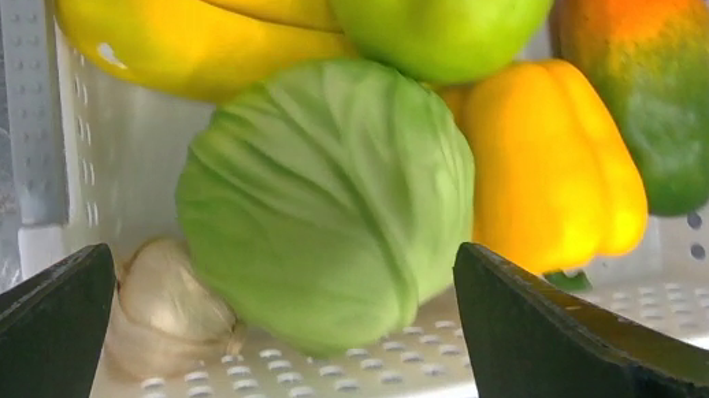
If one sentence says the yellow pepper at (x=561, y=204) is not left of centre and another says the yellow pepper at (x=561, y=204) is not right of centre, which sentence is wrong, the first or the second? The second
If the yellow pepper at (x=561, y=204) and the cabbage at (x=327, y=181) swapped places, which one would move leftward in the picture, the yellow pepper at (x=561, y=204) or the cabbage at (x=327, y=181)? The yellow pepper
